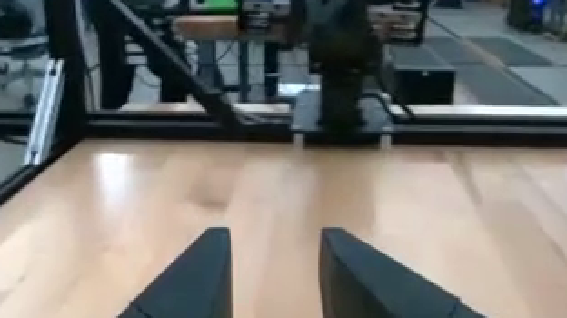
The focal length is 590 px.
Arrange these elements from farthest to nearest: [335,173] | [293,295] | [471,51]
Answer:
[471,51] > [335,173] > [293,295]

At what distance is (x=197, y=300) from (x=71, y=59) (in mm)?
724

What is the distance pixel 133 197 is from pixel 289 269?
20.5 centimetres

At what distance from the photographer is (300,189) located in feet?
2.019

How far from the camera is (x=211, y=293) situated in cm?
7.6

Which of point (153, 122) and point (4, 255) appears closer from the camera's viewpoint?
point (4, 255)

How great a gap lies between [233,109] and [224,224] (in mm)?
247

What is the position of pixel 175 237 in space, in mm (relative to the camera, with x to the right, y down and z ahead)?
(-95, 68, 511)

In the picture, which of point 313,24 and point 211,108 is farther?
point 211,108

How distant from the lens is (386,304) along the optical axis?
0.077 metres

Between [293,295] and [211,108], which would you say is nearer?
[293,295]

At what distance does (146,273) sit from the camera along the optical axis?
1.490 feet

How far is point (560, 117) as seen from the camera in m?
0.775

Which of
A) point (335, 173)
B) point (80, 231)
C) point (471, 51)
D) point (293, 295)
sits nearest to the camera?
point (293, 295)

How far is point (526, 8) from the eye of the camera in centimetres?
482.0

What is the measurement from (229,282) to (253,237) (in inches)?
16.80

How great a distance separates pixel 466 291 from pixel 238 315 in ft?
0.545

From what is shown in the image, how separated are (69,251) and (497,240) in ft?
1.178

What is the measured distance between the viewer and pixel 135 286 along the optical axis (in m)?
0.437

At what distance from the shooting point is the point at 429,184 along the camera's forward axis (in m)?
0.629

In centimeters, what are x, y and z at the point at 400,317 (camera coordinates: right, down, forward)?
(1.4, 1.9, 7.3)

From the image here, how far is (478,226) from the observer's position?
1.770ft

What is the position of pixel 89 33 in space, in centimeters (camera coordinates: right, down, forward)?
(-25.0, -16.1, 74.1)
